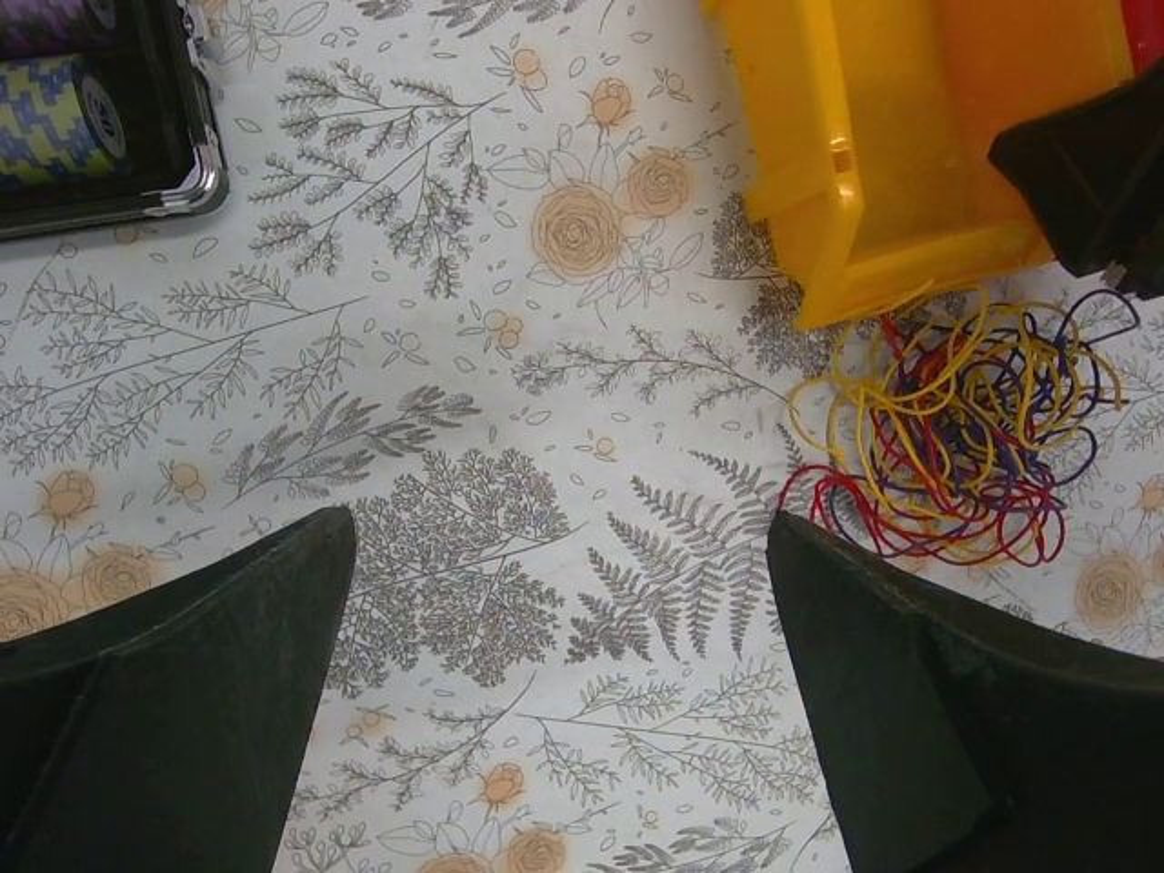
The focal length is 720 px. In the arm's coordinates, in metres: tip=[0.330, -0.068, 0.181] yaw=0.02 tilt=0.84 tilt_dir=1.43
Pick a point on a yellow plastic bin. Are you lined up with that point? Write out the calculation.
Yellow plastic bin: pixel (879, 100)
Going straight down, the gripper lands at: (500, 464)
Offset right in the image ~ 0.168 m
Offset up in the image ~ 0.162 m
Image right, in the arm's axes = (cos(yaw), sin(yaw)) = (cos(0.02), sin(0.02)) = (1.000, 0.020)
Image up, in the arm's axes = (-sin(yaw), cos(yaw)) = (-0.020, 1.000)
Move = offset right * image right + offset up * image up = 0.168 * (1.000, 0.020) + 0.162 * (-0.020, 1.000) = (0.165, 0.165) m
New position = tip + move = (0.330, -0.068) + (0.165, 0.165) = (0.495, 0.097) m
Distance to move = sqrt(0.165**2 + 0.165**2) = 0.233 m
Lined up (within 0.02 m)? 0.233 >= 0.02, so no
